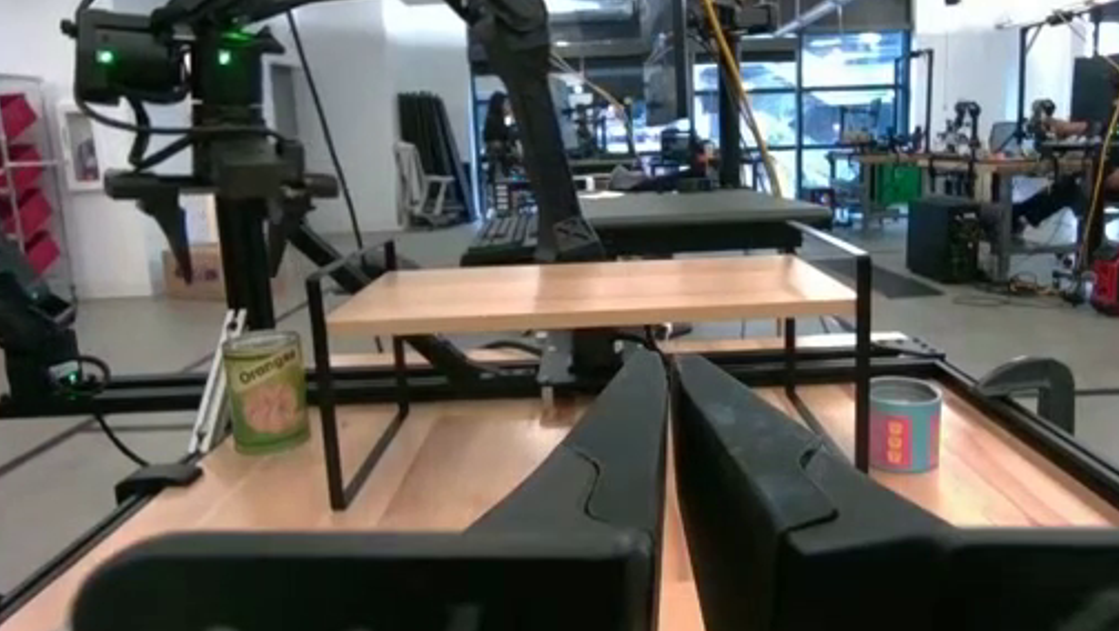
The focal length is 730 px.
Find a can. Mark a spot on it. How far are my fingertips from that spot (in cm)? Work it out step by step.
Where the fingertips would meet: at (674, 380), depth ~ 10.9 cm
Can: at (263, 354), depth ~ 64.2 cm
Forward = object depth - fingertip depth = 64.2 - 10.9 = 53.3 cm
Right of the fingertips ~ -31.5 cm
Down from the fingertips ~ 6.8 cm
Total distance = sqrt(forward**2 + right**2 + down**2) = sqrt(53.3**2 + (-31.5)**2 + 6.8**2) = 62.3 cm
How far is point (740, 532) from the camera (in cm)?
7.2
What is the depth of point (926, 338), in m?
3.761
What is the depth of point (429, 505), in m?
0.546
